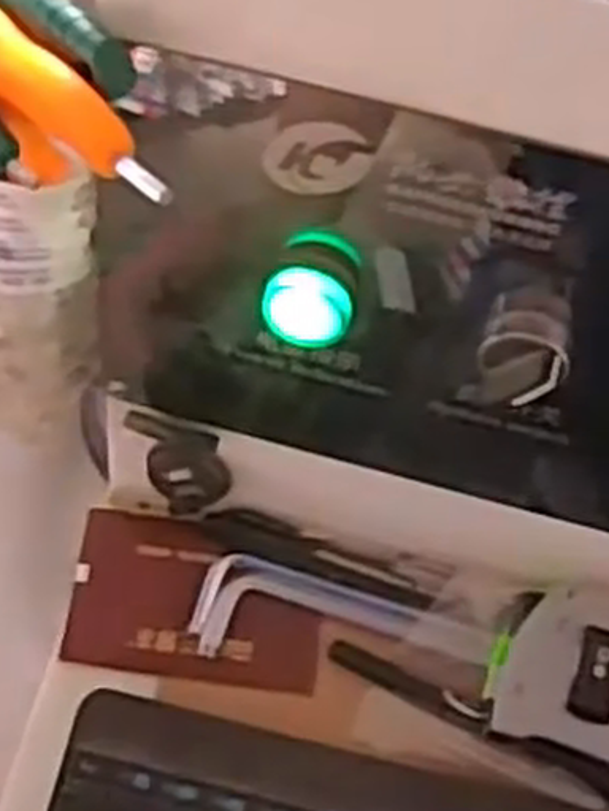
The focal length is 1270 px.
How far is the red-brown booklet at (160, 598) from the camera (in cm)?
52.5
